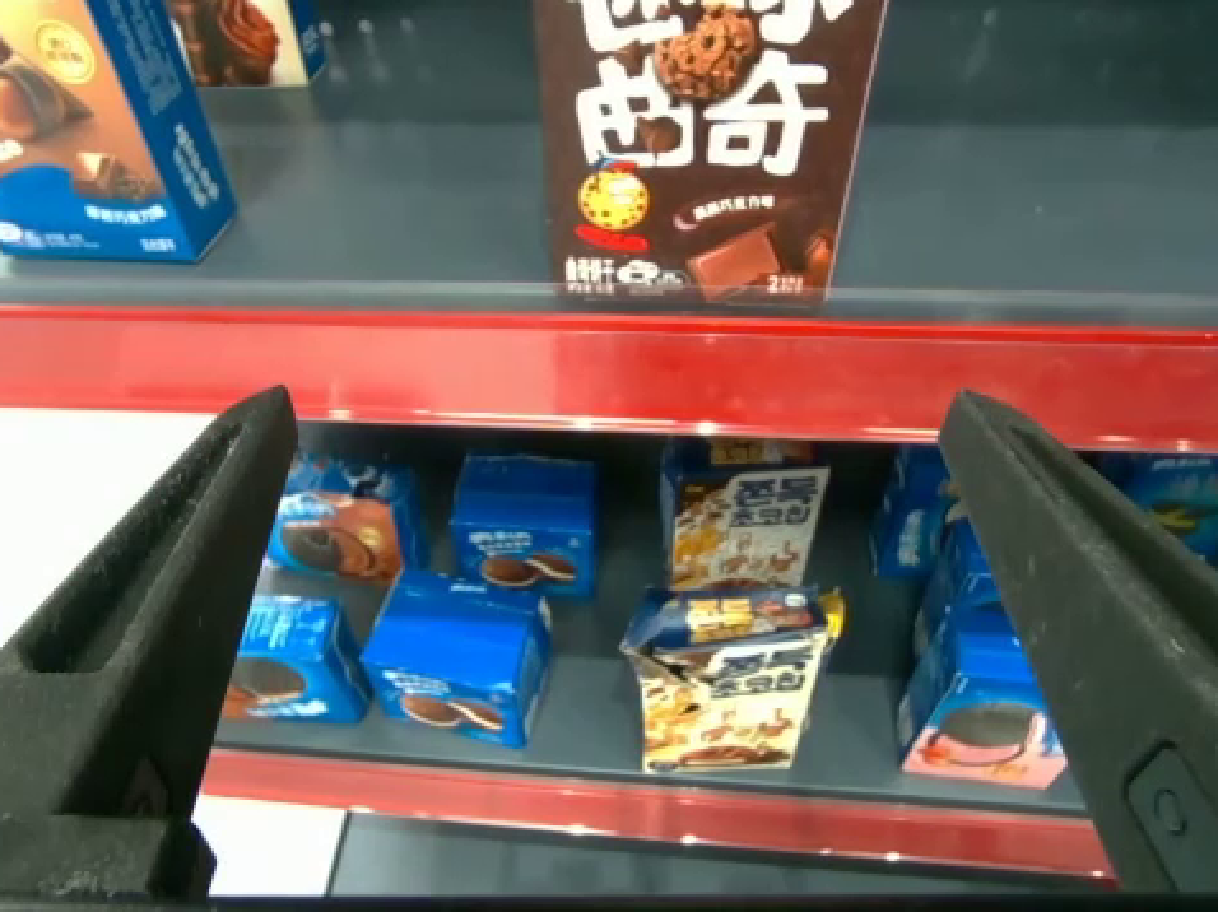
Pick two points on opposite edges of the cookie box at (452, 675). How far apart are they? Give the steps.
Real size: about 10.5 cm
Opposite edges: (439, 730), (475, 581)
Apparent size = sqrt((475 - 439)^2 + (730 - 581)^2) = 153 px
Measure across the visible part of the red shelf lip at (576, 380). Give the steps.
Real size: about 4.1 cm
Opposite edges: (575, 430), (579, 315)
Apparent size = sqrt((579 - 575)^2 + (430 - 315)^2) = 115 px
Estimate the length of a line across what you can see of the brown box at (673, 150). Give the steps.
Real size: about 8.8 cm
Opposite edges: (546, 150), (854, 150)
Apparent size = 854 - 546 = 308 px
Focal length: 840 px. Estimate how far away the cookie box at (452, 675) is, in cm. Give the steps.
Depth = focal length * real size / apparent size = 840 * 10.5 / 153 = 57.6 cm
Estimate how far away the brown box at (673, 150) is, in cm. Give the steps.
Depth = focal length * real size / apparent size = 840 * 8.8 / 308 = 24.0 cm
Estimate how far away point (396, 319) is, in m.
0.284
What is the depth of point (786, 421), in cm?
28.5
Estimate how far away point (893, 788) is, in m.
0.547
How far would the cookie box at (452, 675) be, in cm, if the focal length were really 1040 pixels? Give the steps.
Depth = focal length * real size / apparent size = 1040 * 10.5 / 153 = 71.4 cm
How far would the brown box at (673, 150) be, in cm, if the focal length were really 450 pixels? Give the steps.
Depth = focal length * real size / apparent size = 450 * 8.8 / 308 = 12.9 cm
